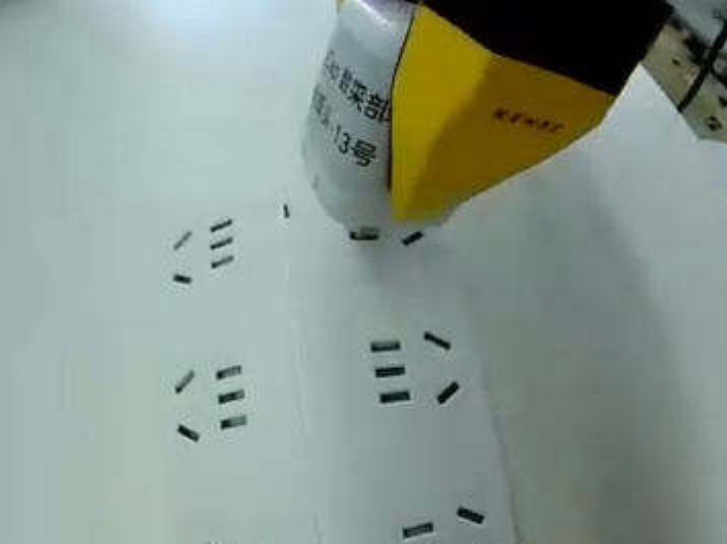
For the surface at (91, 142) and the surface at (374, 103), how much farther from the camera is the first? 4.5 in
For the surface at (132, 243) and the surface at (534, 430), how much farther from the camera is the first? 1.3 in
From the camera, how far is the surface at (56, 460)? 4.6 in
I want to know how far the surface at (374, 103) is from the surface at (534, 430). 4.2 in
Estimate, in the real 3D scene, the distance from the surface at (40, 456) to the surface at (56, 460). 0.4 in
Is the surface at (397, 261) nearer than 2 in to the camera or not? nope
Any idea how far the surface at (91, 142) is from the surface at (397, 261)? 7.0 in
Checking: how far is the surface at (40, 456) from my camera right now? 4.6 in
